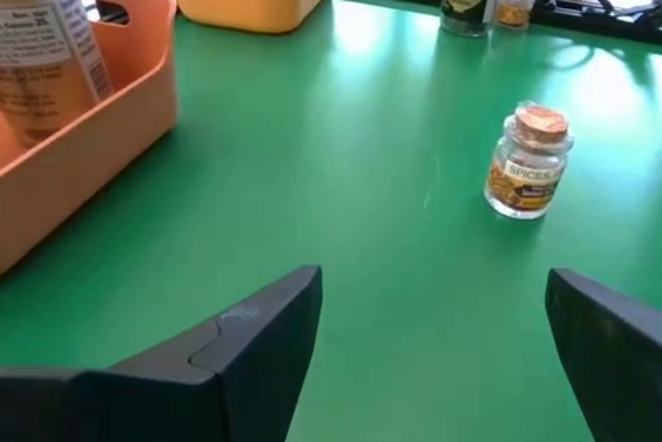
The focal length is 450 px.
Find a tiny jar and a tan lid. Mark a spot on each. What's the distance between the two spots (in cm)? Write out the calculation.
Tiny jar: at (530, 160), depth ≈ 23.8 cm
Tan lid: at (542, 121), depth ≈ 23.4 cm
Gap across the image ≈ 2.1 cm
Depth gap = 23.8 - 23.4 = 0.4 cm
Total distance = sqrt(gap across the image^2 + depth gap^2) = sqrt(2.1^2 + 0.4^2) = 2.1 cm
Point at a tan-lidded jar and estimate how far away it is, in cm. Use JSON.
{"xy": [19, 19], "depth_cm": 21.1}
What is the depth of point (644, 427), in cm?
7.0
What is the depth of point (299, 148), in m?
0.295
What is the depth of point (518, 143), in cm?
23.7
